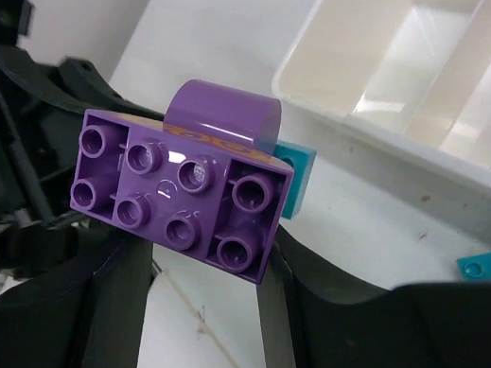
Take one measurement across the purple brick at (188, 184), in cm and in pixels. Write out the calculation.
Real size ≈ 6.1 cm
Endpoints: (79, 152), (281, 211)
Size in the image = sqrt((281 - 79)^2 + (211 - 152)^2) = 210 px
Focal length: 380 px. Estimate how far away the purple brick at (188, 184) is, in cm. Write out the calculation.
Depth = focal length * real size / size in the image = 380 * 6.1 / 210 = 11.0 cm
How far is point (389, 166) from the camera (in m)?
0.28
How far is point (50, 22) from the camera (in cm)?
61.9
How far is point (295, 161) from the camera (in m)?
0.15
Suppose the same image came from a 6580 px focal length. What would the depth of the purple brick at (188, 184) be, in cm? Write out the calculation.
Depth = focal length * real size / size in the image = 6580 * 6.1 / 210 = 191.1 cm
